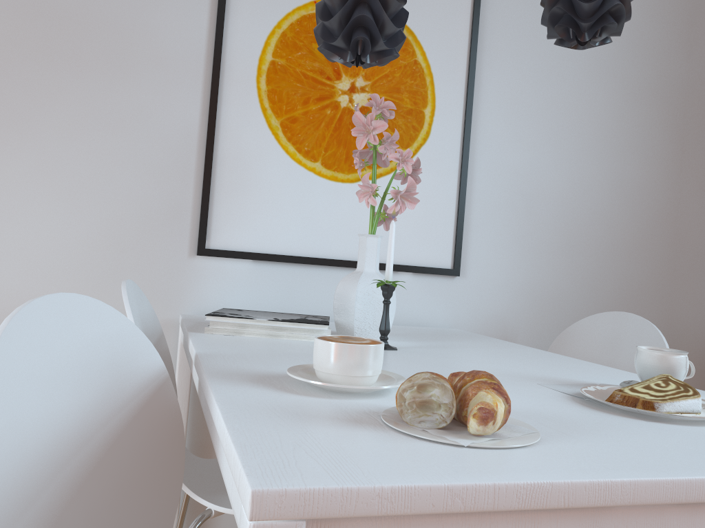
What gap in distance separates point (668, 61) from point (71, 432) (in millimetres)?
2230

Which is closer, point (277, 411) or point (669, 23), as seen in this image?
point (277, 411)

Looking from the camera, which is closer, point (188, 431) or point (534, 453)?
point (534, 453)

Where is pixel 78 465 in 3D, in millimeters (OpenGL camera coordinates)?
(-306, -250, -732)

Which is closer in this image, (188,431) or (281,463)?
(281,463)

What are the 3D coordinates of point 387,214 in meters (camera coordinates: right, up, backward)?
(0.13, 0.10, -1.43)

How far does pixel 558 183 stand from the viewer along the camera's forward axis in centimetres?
201

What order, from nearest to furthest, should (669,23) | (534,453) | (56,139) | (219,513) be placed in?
(534,453), (219,513), (56,139), (669,23)

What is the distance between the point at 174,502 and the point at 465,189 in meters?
1.32

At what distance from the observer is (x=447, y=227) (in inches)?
74.3

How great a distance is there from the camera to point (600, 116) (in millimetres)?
2055

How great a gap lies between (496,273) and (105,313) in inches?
54.0

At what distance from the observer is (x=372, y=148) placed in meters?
1.47

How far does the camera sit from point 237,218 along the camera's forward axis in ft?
5.59

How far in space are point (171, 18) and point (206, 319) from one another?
35.2 inches

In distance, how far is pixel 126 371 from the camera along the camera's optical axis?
882 millimetres

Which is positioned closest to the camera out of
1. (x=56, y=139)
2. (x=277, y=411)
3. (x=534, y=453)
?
(x=534, y=453)

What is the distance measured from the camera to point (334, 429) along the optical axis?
23.6 inches

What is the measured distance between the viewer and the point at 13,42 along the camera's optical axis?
1.55 metres

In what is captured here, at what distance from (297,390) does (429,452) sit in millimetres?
258

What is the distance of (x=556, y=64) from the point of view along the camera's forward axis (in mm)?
2005

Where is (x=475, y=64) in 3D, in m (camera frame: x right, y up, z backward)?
(0.44, 0.60, -1.90)

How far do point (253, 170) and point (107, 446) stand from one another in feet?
3.42
